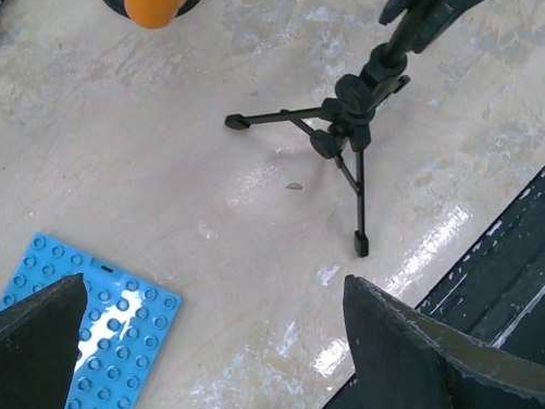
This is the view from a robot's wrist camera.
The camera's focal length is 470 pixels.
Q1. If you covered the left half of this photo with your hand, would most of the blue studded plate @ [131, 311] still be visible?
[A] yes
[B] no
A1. B

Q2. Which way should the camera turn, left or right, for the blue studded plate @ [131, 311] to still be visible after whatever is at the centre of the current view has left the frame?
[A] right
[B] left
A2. B

